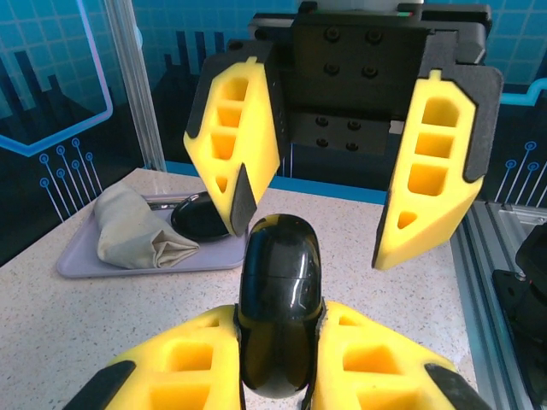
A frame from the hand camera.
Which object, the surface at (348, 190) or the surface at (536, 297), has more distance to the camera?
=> Between the surface at (348, 190) and the surface at (536, 297), the more distant from the lens is the surface at (348, 190).
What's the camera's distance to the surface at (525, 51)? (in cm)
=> The surface at (525, 51) sits 52.6cm from the camera.
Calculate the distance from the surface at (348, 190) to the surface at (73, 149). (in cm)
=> Going straight from the surface at (348, 190) to the surface at (73, 149) covers 56.7cm.
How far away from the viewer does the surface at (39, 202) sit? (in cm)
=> The surface at (39, 202) sits 59.3cm from the camera.
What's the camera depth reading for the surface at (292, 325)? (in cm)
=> The estimated depth of the surface at (292, 325) from the camera is 7.1cm.
